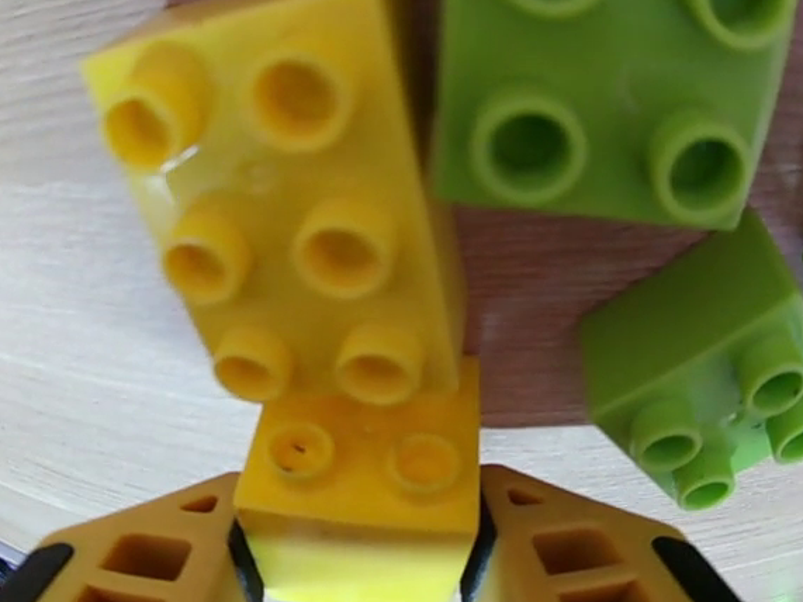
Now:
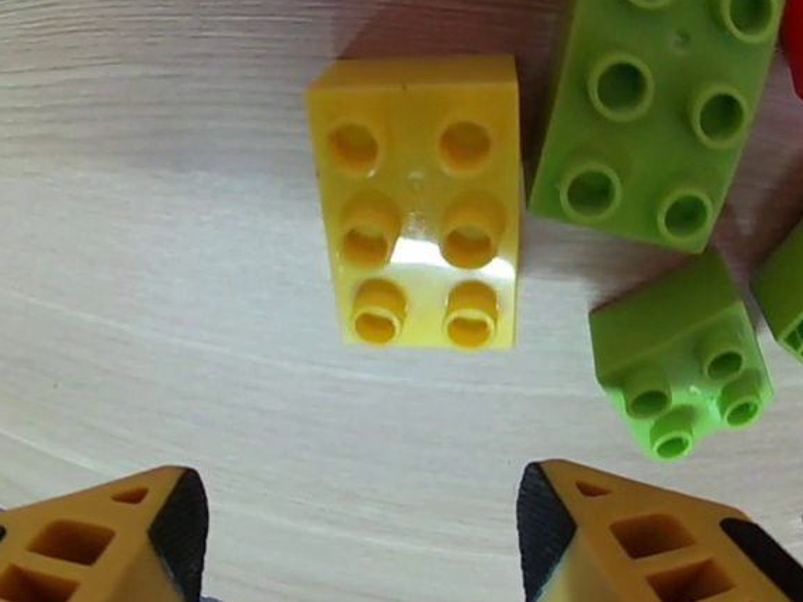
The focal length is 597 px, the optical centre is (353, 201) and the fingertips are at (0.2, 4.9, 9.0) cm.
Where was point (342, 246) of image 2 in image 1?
[171, 274]
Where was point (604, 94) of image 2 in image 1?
out of view
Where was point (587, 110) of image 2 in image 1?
[496, 4]
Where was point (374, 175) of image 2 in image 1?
[176, 167]
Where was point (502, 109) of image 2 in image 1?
[349, 29]
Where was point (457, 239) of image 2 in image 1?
[326, 247]
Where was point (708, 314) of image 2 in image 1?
[750, 317]
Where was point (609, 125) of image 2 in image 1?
[542, 27]
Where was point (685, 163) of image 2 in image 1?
[691, 82]
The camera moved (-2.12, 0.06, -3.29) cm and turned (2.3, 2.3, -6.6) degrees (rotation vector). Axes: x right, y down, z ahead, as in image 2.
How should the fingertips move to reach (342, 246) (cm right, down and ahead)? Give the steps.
In image 1: (171, 274)
Lens distortion: small
Corrected for the turn = (171, 274) rotated by (-2.3, -2.3, 6.6) degrees = (135, 276)
Parallax in x = 135 - 342 = -207 px
Pixels from centre = 135 - 353 = -218 px
Depth = (focal length * move right - pixels from centre * move ahead) / parallax = (597 * (-2.12) - (-218) * (-3.29)) / (-207) = (-1265.64 - 717.22) / (-207) = -1982.86 / (-207) = 9.6 cm
Right of the camera = (x - centre x) * depth / focal length = (342 - 353) * 9.6 / 597 = -0.2 cm
Down from the camera = (y - centre y) * depth / focal length = (246 - 201) * 9.6 / 597 = 0.7 cm
From the fingertips = (right, down, depth) - fingertips = (-0.2, 0.7, 9.6) - (0.2, 4.9, 9.0) = (-0.4, -4.2, 0.6) cm
Would the fingertips close on that exact spot? no
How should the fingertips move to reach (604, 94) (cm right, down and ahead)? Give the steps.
In image 1: out of view, so can't triangulate
Depth by eye ≈ 7.5 cm
Right of the camera ≈ 3.4 cm
Down from the camera ≈ -1.5 cm
From the fingertips = (right, down, depth) - fingertips = (3.4, -1.5, 7.5) - (0.2, 4.9, 9.0) = (3.2, -6.4, -1.5) cm
Would the fingertips close on that exact spot? no
